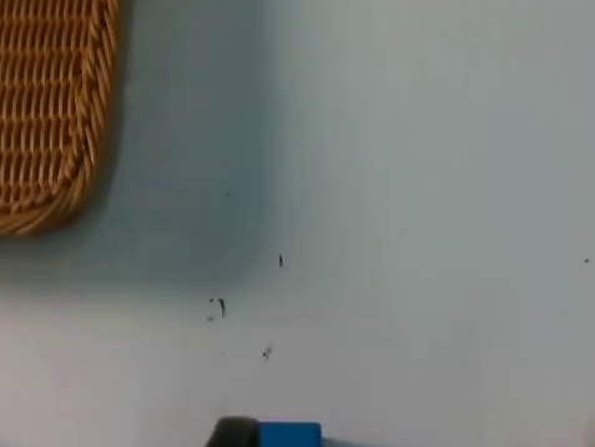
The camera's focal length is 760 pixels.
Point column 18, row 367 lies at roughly 0.412 metres from the camera.
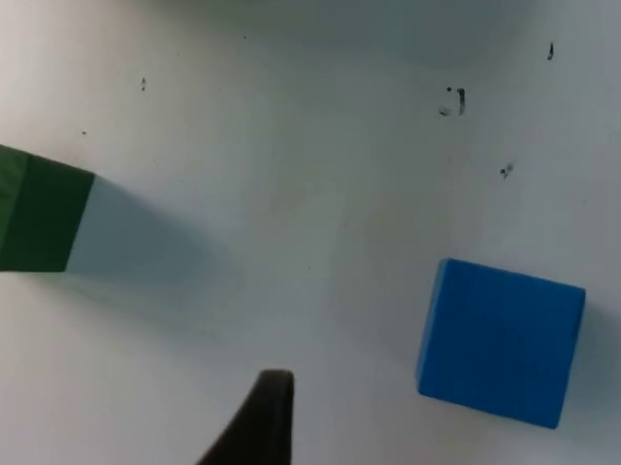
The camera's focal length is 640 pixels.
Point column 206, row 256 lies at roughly 0.296 metres from the camera.
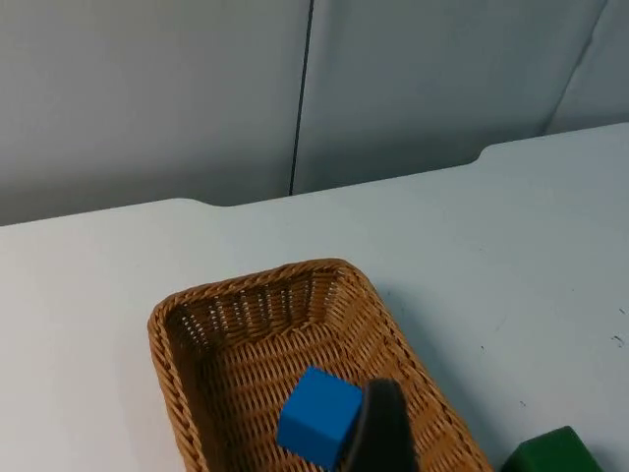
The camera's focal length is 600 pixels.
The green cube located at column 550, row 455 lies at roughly 0.467 metres from the camera.
